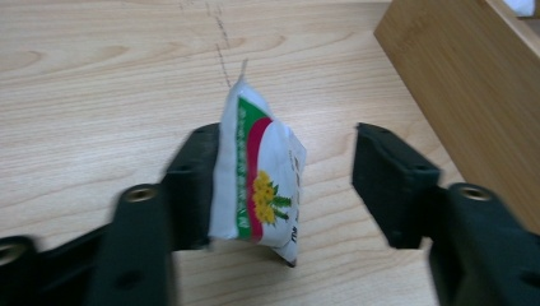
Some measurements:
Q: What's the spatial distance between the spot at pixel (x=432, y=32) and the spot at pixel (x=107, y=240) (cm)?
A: 22.0
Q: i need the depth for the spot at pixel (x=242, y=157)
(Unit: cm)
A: 8.8
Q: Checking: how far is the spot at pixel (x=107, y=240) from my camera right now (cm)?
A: 5.8
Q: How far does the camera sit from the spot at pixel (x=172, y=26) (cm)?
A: 20.4
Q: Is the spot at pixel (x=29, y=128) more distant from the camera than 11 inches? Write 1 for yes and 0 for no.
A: 0
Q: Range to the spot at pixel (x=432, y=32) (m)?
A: 0.188
